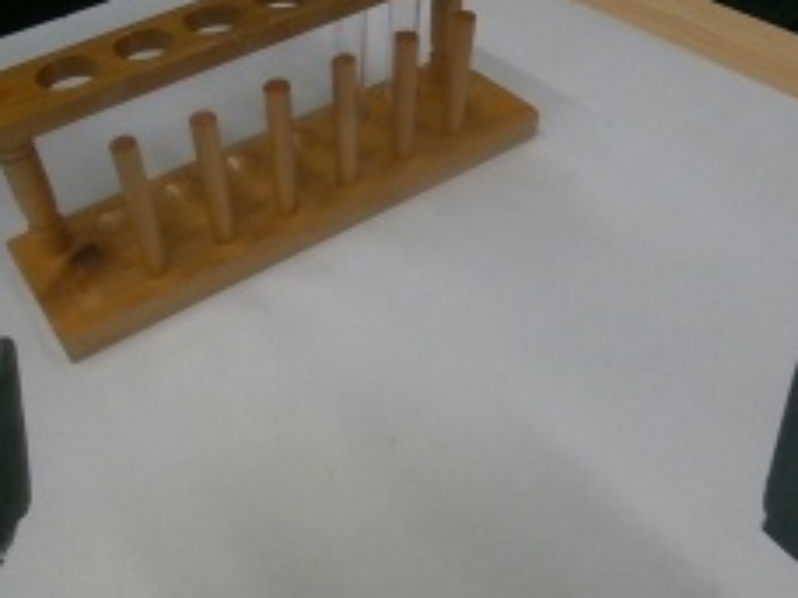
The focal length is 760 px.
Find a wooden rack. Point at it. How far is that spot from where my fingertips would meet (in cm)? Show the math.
Where the fingertips would meet: pixel (377, 383), depth ≈ 11.2 cm
Wooden rack: pixel (124, 260), depth ≈ 30.5 cm
Ahead = object depth - fingertip depth = 30.5 - 11.2 = 19.3 cm
Right of the fingertips ≈ -8.6 cm
Down from the fingertips ≈ -3.5 cm
Straight-line distance = sqrt(ahead^2 + right^2 + down^2) = sqrt(19.3^2 + (-8.6)^2 + (-3.5)^2) = 21.4 cm
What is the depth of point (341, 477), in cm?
25.1
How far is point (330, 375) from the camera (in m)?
0.279
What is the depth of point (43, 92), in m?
0.260
